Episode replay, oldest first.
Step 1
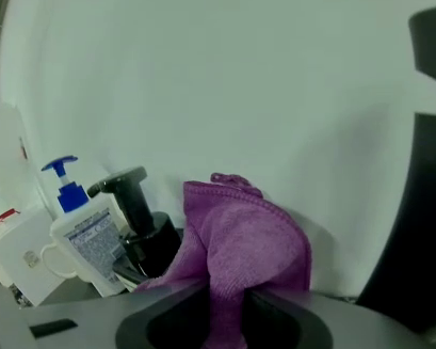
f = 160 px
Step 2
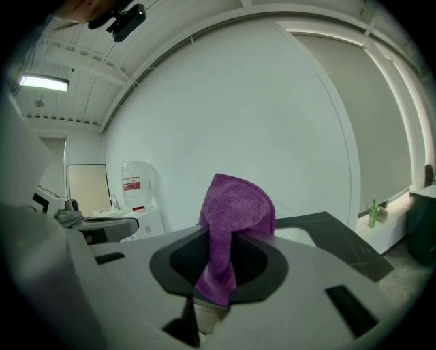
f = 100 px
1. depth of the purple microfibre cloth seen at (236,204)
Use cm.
9.7
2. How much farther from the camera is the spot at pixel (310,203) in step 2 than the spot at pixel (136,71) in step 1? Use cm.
34.5
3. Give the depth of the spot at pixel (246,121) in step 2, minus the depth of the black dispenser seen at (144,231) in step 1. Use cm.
44.5
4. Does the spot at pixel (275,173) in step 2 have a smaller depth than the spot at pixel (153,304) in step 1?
no
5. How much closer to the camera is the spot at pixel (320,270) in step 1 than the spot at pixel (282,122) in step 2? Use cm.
38.4
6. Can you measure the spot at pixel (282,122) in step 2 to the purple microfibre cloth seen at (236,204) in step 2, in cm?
60.8
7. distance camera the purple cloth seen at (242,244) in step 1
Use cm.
8.5
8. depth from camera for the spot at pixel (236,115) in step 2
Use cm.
58.1
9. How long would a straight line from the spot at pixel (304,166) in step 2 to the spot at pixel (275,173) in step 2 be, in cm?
17.0
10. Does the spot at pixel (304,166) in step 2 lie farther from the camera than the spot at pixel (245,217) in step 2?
yes
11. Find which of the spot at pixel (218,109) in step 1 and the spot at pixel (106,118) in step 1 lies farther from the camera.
spot at pixel (106,118) in step 1
